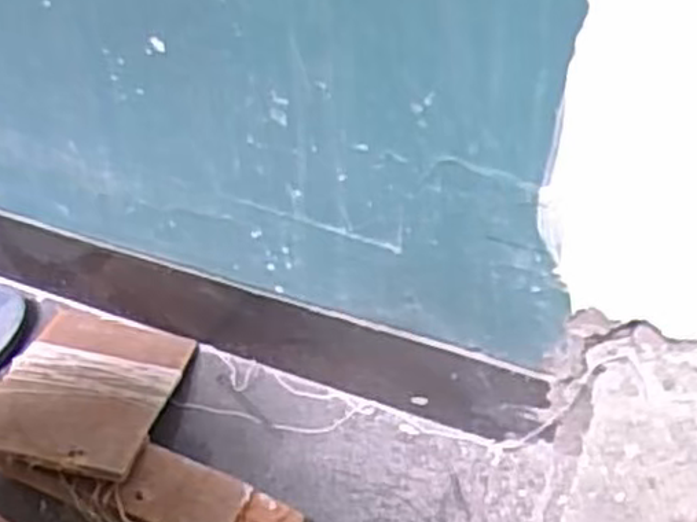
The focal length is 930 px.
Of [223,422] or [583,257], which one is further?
[223,422]

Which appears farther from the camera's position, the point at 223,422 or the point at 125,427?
the point at 223,422

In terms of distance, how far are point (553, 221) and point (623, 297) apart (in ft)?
0.213

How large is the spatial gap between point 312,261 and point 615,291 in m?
0.206

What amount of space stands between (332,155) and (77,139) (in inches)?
8.40

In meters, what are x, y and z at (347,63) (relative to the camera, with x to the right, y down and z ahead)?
(-0.001, -0.113, 0.533)

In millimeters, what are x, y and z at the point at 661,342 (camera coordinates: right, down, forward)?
(187, 49, 562)

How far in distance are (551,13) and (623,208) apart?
0.118 metres

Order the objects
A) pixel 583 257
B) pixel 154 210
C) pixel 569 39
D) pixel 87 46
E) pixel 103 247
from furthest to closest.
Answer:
pixel 103 247 > pixel 154 210 > pixel 87 46 > pixel 583 257 > pixel 569 39

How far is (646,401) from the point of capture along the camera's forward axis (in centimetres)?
55.4

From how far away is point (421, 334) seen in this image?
2.141ft

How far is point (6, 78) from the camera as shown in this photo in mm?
673

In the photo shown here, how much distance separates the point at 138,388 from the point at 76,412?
0.052 m

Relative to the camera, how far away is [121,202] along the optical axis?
2.285ft

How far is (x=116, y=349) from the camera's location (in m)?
0.741

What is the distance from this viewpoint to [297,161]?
596 millimetres

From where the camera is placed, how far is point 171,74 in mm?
591

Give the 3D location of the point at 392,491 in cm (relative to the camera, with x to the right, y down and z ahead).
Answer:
(3.1, 16.5, 66.8)

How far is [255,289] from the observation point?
0.700m

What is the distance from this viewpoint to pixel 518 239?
551 millimetres

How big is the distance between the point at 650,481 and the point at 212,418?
34.1cm

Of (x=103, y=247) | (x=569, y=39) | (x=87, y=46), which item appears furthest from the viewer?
(x=103, y=247)

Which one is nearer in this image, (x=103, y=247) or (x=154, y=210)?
(x=154, y=210)
